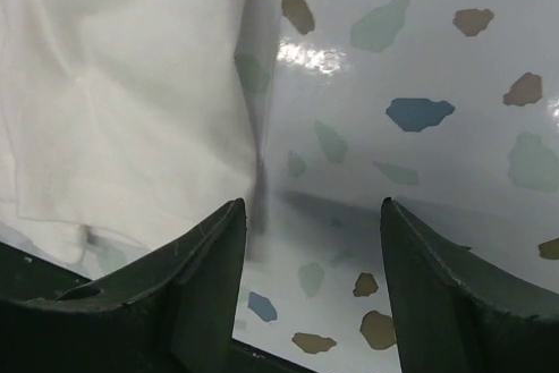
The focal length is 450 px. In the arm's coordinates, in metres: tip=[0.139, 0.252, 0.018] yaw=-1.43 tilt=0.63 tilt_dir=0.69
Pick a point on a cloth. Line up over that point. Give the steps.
Cloth: pixel (96, 111)
Spot straight below the gripper: (322, 200)
Error right in the picture ≈ -0.096 m
Error up in the picture ≈ 0.025 m
Picture right, in the arm's axes = (cos(yaw), sin(yaw)) = (cos(-1.43), sin(-1.43)) = (0.140, -0.990)
Picture up, in the arm's axes = (-sin(yaw), cos(yaw)) = (0.990, 0.140)
Move = error right * picture right + error up * picture up = -0.096 * (0.140, -0.990) + 0.025 * (0.990, 0.140) = (0.011, 0.099) m
Target = tip + move = (0.139, 0.252) + (0.011, 0.099) = (0.150, 0.351) m
Length of the move = sqrt(0.011^2 + 0.099^2) = 0.100 m
Lined up before moving (within 0.02 m)? 0.100 >= 0.02, so no
